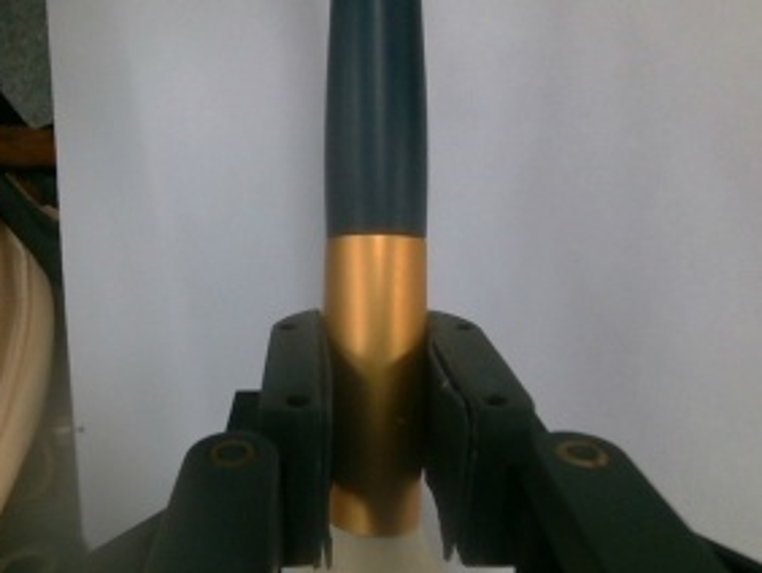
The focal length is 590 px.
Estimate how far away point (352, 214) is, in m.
0.080
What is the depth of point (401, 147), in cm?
7.9
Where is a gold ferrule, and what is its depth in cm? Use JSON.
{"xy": [376, 263], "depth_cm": 7.9}
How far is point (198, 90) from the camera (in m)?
0.200
